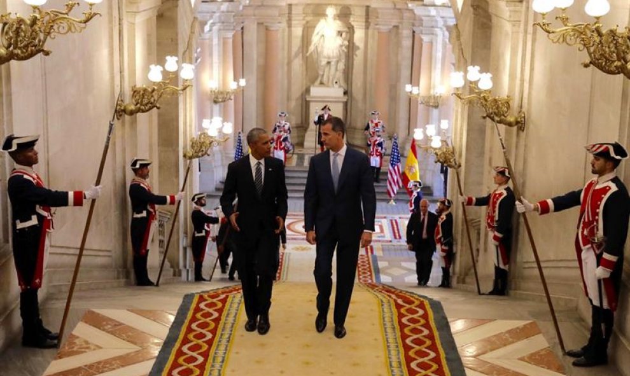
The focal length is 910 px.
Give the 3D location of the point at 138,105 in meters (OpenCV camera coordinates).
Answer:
(-2.14, -1.00, 11.01)

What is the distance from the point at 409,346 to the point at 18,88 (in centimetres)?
371

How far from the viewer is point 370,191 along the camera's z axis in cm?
682

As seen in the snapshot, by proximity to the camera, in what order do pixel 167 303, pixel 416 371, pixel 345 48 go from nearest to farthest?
pixel 416 371 < pixel 167 303 < pixel 345 48

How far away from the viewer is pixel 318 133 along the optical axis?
24750 mm

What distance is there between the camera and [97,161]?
10367 millimetres

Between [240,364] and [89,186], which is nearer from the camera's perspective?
[240,364]

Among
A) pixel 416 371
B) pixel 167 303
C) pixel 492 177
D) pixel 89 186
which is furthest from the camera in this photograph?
pixel 492 177

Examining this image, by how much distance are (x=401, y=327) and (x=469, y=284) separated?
21.1 feet

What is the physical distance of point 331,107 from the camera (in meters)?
25.3

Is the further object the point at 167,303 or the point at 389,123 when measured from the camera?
the point at 389,123

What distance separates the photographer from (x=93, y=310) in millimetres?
7539

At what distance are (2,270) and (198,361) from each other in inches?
66.1

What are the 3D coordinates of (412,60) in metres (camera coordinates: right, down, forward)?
(2.69, -3.54, 25.14)

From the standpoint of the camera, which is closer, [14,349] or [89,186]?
[14,349]

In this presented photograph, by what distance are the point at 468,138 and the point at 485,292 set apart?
9.13 ft

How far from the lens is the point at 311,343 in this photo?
688 cm

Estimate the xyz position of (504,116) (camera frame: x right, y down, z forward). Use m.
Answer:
(2.27, -0.86, 10.91)

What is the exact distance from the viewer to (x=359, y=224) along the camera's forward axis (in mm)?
6852

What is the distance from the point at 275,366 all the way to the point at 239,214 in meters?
1.19

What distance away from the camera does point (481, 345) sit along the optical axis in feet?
22.8

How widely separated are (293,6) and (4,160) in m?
19.4

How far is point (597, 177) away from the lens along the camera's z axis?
6980mm
